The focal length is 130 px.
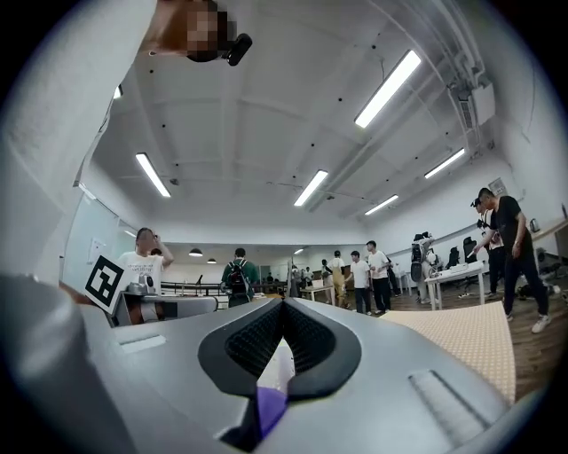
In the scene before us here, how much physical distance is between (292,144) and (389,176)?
2847 mm

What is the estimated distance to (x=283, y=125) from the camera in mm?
2093

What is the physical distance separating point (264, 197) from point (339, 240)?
10.052ft

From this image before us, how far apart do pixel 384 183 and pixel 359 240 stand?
8.075 ft

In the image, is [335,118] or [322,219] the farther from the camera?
[322,219]

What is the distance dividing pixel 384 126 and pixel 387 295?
358.1 cm

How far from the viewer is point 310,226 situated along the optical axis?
14.609ft

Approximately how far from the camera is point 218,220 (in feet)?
11.60

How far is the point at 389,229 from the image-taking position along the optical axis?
406.9cm

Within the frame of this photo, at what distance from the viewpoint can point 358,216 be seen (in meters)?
5.33

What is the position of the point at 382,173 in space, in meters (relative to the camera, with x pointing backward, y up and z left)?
(-2.965, 1.472, -2.662)

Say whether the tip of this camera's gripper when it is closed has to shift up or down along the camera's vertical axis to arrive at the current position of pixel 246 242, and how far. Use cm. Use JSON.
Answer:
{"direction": "down", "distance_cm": 34.2}

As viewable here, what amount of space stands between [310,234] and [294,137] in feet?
9.56

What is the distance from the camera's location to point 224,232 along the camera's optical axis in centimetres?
345.8

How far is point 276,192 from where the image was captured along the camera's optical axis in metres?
3.93

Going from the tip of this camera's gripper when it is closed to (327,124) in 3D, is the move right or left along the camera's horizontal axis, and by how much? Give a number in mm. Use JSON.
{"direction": "right", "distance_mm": 807}

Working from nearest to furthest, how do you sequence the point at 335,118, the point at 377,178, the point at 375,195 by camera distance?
the point at 335,118 < the point at 377,178 < the point at 375,195

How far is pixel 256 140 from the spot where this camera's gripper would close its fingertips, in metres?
2.93

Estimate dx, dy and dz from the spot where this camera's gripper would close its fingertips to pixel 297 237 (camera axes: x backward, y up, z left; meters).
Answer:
(-4.040, -0.233, -0.444)

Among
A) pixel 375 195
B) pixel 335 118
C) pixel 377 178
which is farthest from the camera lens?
pixel 375 195

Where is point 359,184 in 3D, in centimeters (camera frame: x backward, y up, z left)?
(-348.1, 125.6, -220.8)

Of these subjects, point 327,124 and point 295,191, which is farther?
point 295,191

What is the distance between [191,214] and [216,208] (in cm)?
73.4

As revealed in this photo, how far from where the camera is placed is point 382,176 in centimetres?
308.3

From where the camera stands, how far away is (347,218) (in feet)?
16.88

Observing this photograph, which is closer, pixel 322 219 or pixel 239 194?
pixel 239 194

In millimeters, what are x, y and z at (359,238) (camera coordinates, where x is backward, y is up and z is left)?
(-4980, -406, -3077)
